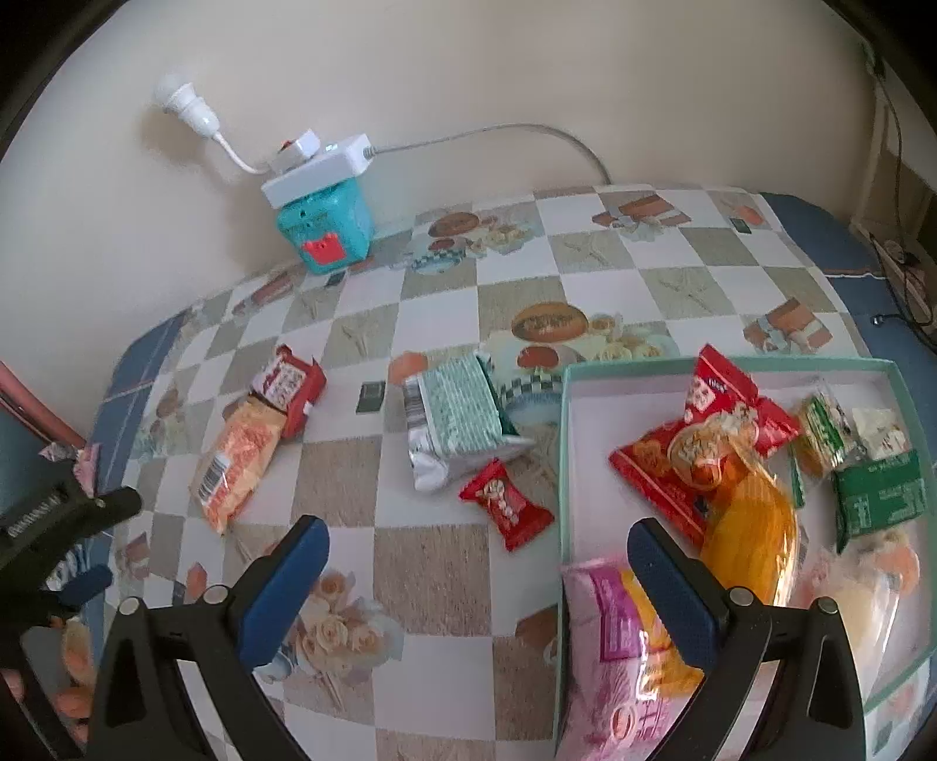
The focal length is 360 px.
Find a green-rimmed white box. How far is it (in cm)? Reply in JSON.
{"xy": [566, 456], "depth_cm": 16.8}
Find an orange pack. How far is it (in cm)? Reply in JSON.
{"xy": [234, 462], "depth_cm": 20.8}
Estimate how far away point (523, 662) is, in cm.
14.5
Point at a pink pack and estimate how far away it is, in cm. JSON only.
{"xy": [608, 656], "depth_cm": 10.3}
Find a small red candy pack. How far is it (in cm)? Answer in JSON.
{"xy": [506, 504], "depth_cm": 17.4}
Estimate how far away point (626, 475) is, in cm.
17.5
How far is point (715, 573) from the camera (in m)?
0.116
